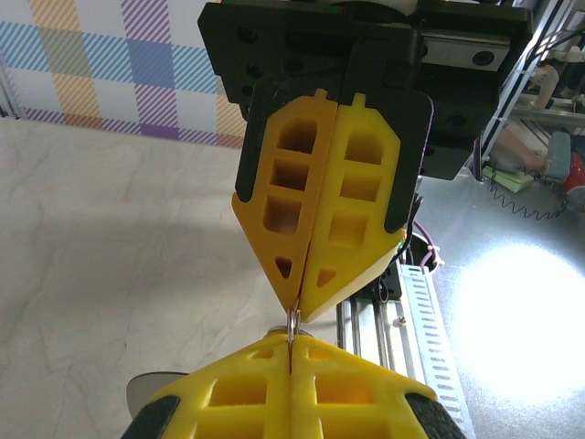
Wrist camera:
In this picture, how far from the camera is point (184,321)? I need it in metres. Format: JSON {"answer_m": 0.422}
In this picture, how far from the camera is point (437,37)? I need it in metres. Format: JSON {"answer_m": 0.110}
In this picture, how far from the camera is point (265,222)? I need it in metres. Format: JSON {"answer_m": 0.104}
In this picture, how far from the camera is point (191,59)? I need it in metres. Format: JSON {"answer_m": 0.709}
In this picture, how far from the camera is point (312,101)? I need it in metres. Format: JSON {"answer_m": 0.103}
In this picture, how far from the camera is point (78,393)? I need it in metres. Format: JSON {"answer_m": 0.349}
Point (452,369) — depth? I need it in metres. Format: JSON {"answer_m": 0.412}
